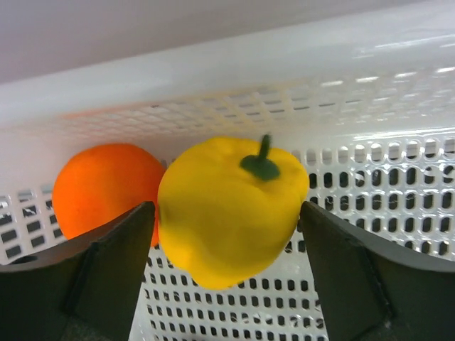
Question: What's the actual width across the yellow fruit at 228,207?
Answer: 7.0 centimetres.

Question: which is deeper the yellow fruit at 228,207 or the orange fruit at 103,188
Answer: The orange fruit.

